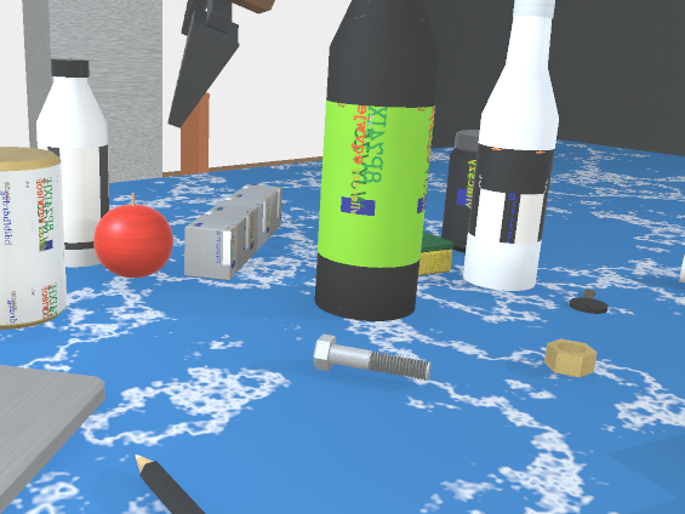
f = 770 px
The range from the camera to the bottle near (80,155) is 60.3 cm.
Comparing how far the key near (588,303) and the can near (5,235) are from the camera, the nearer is the can.
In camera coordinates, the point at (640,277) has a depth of 70.7 cm.
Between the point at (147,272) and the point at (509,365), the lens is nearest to the point at (509,365).
